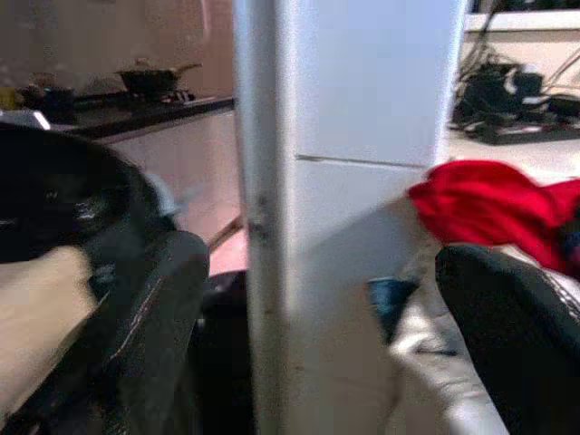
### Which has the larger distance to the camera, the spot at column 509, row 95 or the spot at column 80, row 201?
the spot at column 509, row 95

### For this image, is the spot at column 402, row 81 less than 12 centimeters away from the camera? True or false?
false

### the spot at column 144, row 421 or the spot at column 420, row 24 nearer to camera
the spot at column 144, row 421

